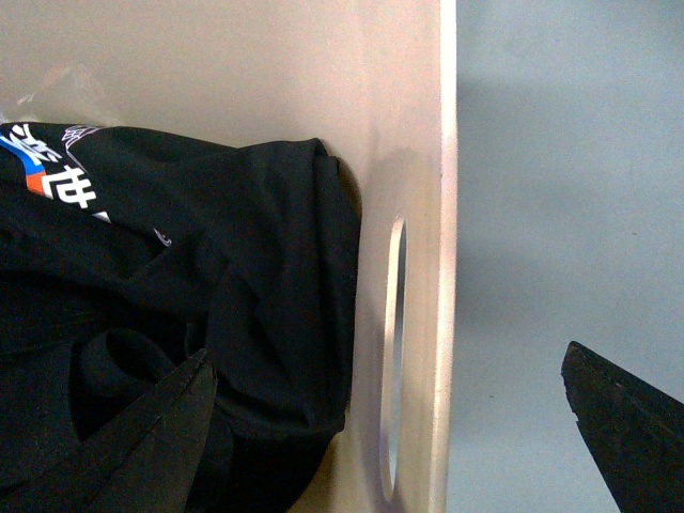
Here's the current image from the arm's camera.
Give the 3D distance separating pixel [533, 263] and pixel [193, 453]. around 0.295 meters
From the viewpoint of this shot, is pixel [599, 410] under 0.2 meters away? yes
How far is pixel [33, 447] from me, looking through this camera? around 0.227 meters
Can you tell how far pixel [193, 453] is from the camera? around 0.090 meters
